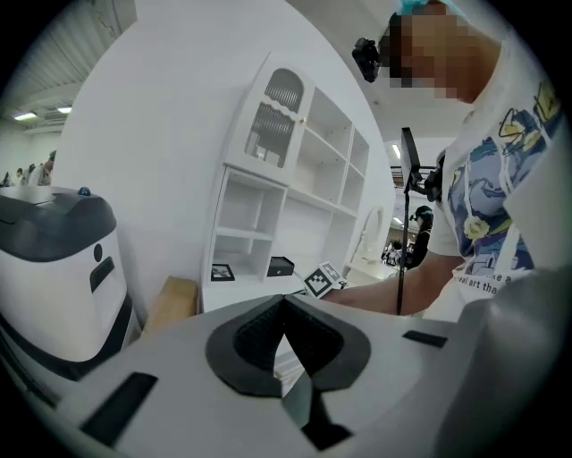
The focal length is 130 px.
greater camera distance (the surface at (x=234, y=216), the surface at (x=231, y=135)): the surface at (x=234, y=216)
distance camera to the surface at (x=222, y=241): 28.6 inches
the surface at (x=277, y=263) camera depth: 31.3 inches
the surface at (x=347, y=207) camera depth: 40.3 inches
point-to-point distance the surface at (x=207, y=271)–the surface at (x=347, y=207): 40.8 inches
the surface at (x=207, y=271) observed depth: 19.7 inches
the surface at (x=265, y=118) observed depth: 18.0 inches
